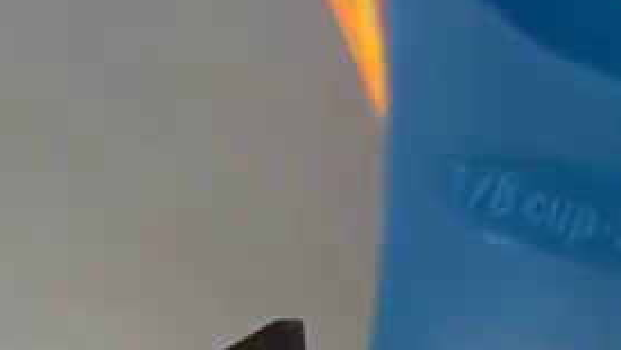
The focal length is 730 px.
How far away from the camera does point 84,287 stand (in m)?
0.178

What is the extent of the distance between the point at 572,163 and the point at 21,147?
137mm

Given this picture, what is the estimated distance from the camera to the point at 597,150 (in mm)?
73

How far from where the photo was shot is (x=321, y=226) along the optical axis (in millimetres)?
154

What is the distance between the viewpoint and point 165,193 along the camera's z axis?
16.6 cm

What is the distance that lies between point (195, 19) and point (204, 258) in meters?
0.051

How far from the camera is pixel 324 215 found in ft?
0.503

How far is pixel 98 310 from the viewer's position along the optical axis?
17.8cm

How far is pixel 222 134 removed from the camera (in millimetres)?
158

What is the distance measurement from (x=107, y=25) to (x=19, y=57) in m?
0.023

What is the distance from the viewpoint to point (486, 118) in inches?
2.97

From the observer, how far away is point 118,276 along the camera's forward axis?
0.174 m

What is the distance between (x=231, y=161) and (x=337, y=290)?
0.115ft

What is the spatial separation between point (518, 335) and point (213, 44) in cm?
9.5

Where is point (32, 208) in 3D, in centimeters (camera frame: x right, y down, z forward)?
(-6.2, 0.8, 17.9)

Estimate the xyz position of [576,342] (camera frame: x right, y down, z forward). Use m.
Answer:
(0.031, 0.019, 0.081)

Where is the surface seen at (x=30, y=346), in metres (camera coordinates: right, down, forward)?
(-0.066, 0.042, 0.187)
